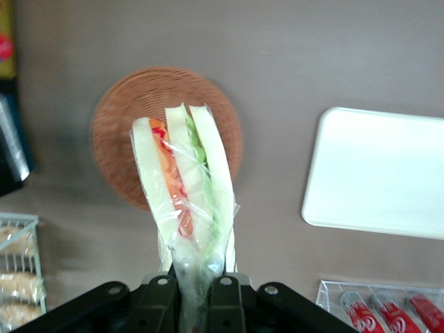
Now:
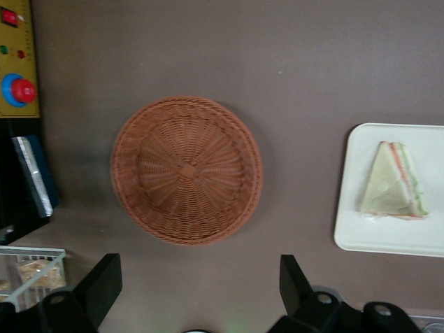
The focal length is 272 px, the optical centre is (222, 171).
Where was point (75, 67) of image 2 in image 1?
[56, 28]
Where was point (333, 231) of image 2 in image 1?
[301, 207]
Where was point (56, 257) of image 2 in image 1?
[29, 224]
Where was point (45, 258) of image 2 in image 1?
[17, 224]
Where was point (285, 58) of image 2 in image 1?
[269, 39]
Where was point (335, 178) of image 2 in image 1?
[307, 157]
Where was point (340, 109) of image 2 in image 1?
[316, 93]
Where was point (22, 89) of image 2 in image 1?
out of view
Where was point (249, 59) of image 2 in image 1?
[235, 37]
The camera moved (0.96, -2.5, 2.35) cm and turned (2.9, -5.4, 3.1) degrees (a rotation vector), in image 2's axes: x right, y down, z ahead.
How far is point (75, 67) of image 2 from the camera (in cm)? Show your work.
In image 1: (56, 28)
Lens distortion: small
Corrected for the turn = (56, 28) rotated by (-2.9, 5.4, -3.1) degrees = (86, 60)
Parallax in x = 86 - 75 = 11 px
Pixels from centre = 86 - 222 = -136 px
Depth = (focal length * move right - pixels from centre * move ahead) / parallax = (272 * 0.96 - (-136) * 2.35) / 11 = (261.12 - (-319.6)) / 11 = 580.72 / 11 = 52.8 cm
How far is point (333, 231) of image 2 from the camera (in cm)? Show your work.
In image 1: (301, 207)
Lens distortion: small
Corrected for the turn = (301, 207) rotated by (-2.9, 5.4, -3.1) degrees = (333, 217)
Parallax in y = 217 - 231 = -14 px
Pixels from centre = 217 - 171 = 46 px
Depth = (focal length * move down - pixels from centre * move ahead) / parallax = (272 * (-2.5) - 46 * 2.35) / (-14) = (-680 - 108.1) / (-14) = -788.1 / (-14) = 56.3 cm
